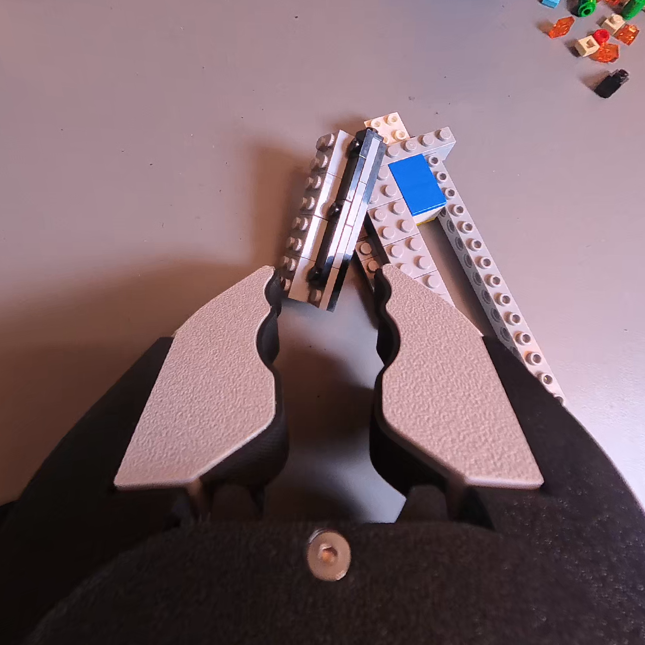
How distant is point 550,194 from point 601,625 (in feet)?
0.552

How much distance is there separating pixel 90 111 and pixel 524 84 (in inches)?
8.18

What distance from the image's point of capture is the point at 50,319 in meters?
0.149

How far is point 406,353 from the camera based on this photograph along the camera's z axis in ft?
0.291

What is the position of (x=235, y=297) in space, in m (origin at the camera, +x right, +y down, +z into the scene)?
(-0.025, -0.008, 0.108)

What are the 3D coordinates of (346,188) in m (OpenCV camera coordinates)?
(0.009, -0.049, 0.131)

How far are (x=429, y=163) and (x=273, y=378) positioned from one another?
11.9cm

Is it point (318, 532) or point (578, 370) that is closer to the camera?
point (318, 532)

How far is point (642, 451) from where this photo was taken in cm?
14.7

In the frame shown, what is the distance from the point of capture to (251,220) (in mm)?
159

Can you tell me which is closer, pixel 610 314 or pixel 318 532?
pixel 318 532

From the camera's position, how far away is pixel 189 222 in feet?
0.518

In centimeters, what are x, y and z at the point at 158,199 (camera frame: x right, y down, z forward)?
(-7.1, -5.4, 15.9)

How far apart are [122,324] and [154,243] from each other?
0.116ft

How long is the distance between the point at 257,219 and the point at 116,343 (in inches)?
2.96

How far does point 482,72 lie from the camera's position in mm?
175

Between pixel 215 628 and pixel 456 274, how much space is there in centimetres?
14.3

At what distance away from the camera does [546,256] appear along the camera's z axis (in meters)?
0.160

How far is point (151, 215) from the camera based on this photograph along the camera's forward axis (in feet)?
0.518

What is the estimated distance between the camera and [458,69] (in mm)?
175
